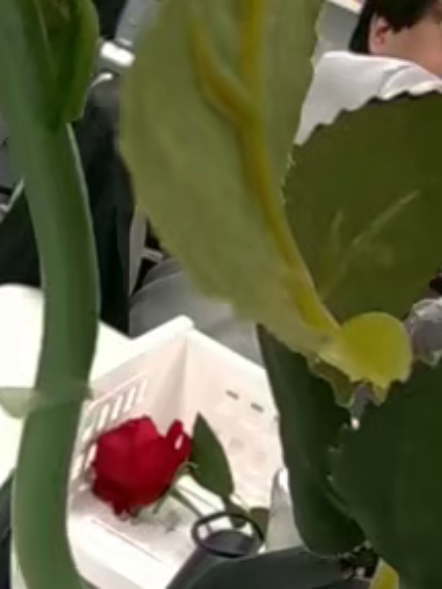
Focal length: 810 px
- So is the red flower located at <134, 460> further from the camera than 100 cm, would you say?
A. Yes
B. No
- B
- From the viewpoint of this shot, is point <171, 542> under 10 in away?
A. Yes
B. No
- B
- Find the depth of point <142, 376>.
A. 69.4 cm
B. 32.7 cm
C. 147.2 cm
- A
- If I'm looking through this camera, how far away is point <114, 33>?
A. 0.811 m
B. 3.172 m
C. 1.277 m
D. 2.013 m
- D
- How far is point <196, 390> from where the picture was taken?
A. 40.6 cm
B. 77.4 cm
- B
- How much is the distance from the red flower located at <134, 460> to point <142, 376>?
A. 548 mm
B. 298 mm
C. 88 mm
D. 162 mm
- C
